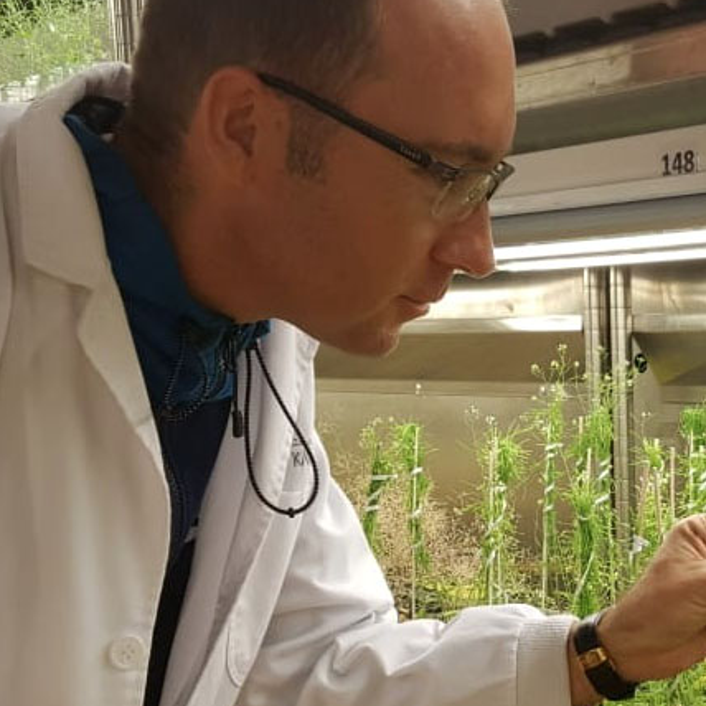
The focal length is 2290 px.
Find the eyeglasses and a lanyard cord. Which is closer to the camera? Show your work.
Eyeglasses: pixel (447, 174), depth ~ 126.4 cm
Lanyard cord: pixel (248, 431), depth ~ 147.5 cm
Compare the depths: 126.4 < 147.5
Closer to the camera: eyeglasses
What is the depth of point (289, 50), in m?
1.240
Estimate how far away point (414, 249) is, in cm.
128.8
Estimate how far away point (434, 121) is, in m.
1.247
